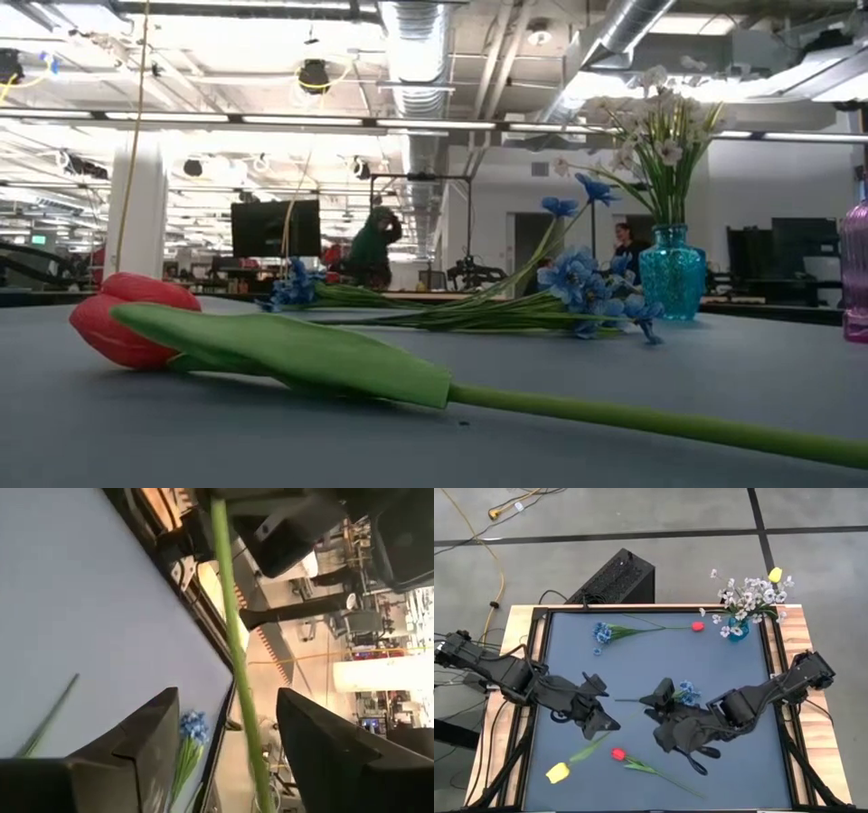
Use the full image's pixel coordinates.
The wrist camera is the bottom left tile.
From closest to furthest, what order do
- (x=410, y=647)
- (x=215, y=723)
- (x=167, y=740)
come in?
(x=167, y=740) < (x=215, y=723) < (x=410, y=647)

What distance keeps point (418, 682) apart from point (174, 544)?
17.586 feet

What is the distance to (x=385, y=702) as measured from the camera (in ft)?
16.523

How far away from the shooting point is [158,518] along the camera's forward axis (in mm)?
564

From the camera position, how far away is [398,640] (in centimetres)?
500.3

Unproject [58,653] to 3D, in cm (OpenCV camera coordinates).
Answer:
(-21.2, 0.4, 37.6)

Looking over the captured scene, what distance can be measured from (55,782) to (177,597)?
0.615 meters

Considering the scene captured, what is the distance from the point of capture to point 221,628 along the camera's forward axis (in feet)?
2.496

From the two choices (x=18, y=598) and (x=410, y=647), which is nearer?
(x=18, y=598)

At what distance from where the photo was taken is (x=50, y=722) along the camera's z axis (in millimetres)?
356

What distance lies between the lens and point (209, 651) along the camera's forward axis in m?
0.719

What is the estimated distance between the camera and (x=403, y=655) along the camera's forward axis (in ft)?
16.203

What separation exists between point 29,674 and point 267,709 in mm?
3078

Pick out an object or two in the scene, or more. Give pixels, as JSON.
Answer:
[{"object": "green stem", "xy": [239, 670]}]

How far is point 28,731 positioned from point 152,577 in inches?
13.65

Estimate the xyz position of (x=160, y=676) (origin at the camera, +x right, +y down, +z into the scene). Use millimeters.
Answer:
(-108, 49, 552)

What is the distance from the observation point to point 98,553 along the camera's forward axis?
1.489 ft

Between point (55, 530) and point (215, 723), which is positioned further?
point (215, 723)
